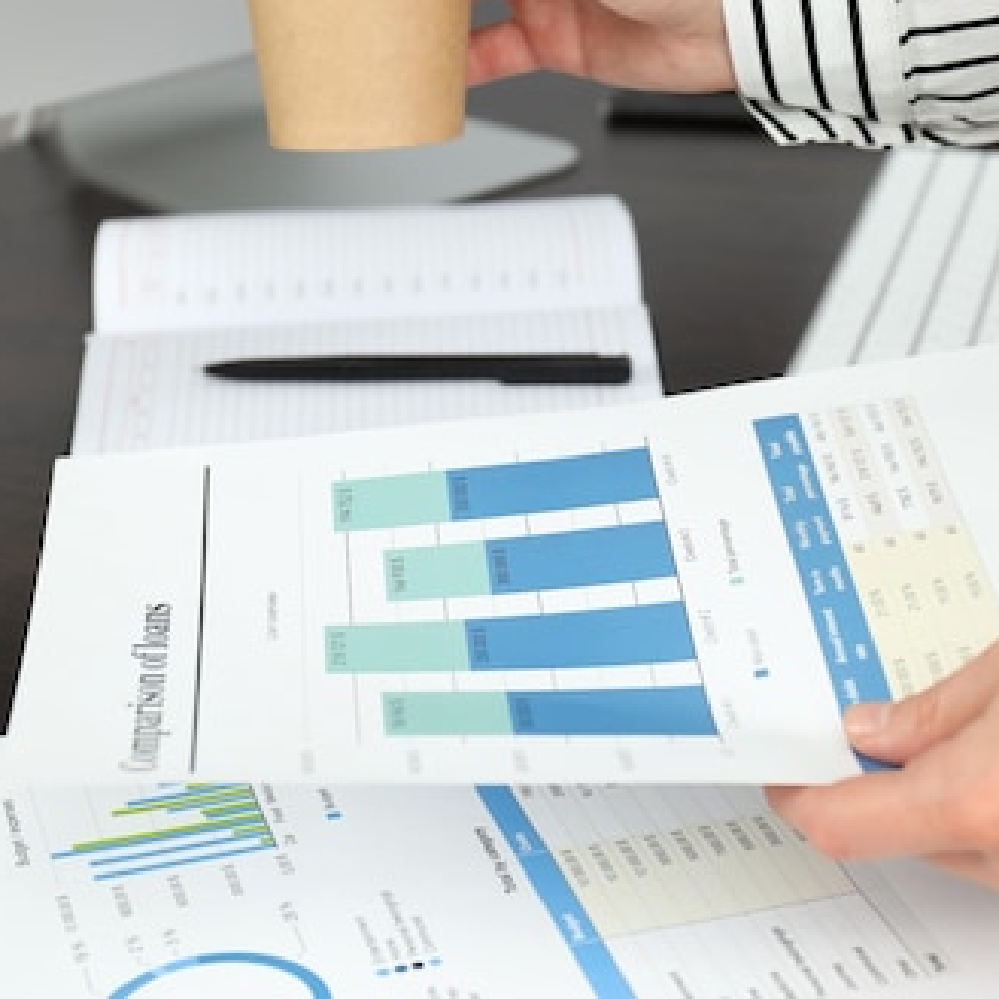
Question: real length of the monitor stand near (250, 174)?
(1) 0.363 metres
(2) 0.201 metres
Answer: (2) 0.201 metres

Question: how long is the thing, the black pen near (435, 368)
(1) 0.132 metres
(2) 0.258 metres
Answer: (1) 0.132 metres

